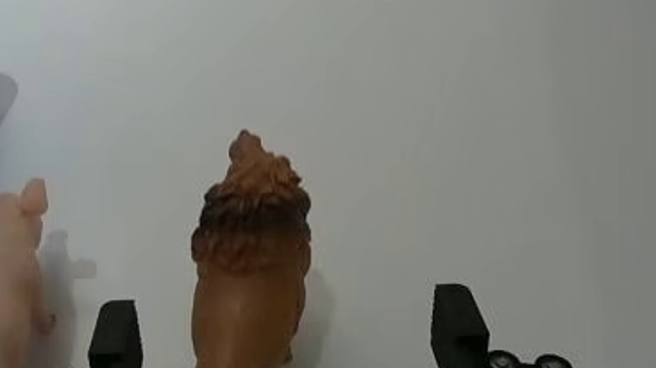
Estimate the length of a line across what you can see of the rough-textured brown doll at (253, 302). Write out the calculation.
Actual size ≈ 3.0 cm
Edge pixels: (195, 298), (302, 307)
Size in the image = √((302 - 195)² + (307 - 298)²) = 107 px
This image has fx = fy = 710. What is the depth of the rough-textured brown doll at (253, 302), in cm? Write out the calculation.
Distance from the camera = focal length · actual size / size in the image = 710 · 3.0 / 107 = 19.9 cm
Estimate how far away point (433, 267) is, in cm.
25.5
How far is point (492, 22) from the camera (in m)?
0.350
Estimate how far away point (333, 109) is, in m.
0.309
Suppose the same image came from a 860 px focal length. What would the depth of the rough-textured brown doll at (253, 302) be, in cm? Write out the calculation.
Distance from the camera = focal length · actual size / size in the image = 860 · 3.0 / 107 = 24.1 cm
